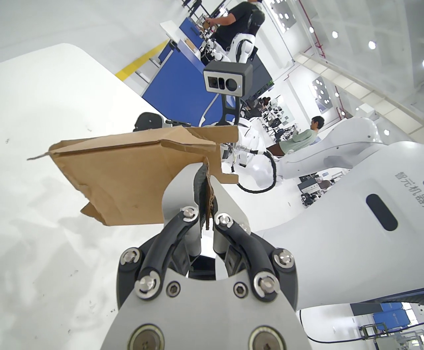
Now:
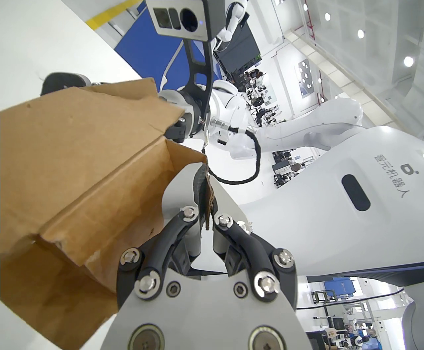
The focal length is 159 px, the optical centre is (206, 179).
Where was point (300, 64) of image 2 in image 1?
[314, 82]
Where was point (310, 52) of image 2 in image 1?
[323, 69]
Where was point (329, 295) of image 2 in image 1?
[379, 329]
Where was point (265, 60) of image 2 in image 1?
[278, 84]
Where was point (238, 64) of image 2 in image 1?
[252, 91]
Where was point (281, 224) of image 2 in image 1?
[309, 249]
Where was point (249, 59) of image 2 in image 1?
[261, 85]
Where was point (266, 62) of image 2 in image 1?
[278, 85]
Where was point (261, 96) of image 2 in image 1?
[277, 117]
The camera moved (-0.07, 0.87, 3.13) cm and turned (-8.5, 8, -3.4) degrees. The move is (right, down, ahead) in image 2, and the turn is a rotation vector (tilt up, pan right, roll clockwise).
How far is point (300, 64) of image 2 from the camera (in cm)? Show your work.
Same point in image 1: (314, 82)
Lens distortion: too large to triangulate
Depth ≈ 564.8 cm
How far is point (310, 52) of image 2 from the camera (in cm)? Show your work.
Same point in image 1: (323, 69)
Lens distortion: too large to triangulate
Depth ≈ 560.4 cm
